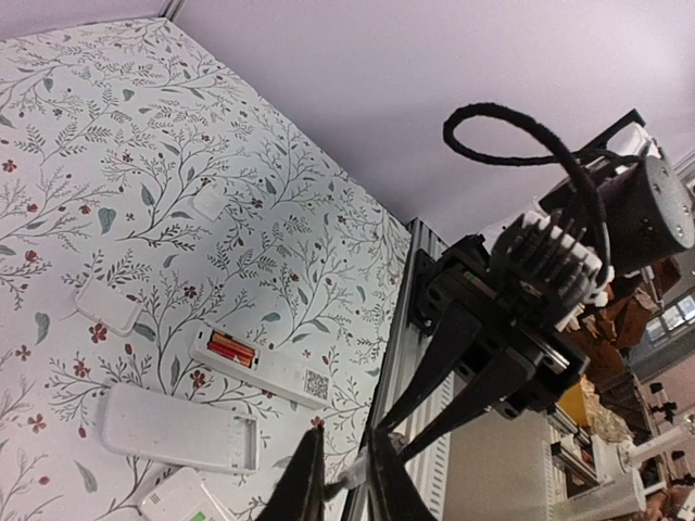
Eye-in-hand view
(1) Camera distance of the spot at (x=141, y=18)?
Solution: 55.3 centimeters
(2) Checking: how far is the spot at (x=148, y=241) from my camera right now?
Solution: 33.8 centimeters
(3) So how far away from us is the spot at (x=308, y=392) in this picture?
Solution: 34.4 centimeters
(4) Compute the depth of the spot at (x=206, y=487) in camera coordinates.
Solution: 23.1 centimeters
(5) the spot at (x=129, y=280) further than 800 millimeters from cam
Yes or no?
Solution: no
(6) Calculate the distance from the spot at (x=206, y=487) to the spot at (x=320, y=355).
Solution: 20.5 centimeters
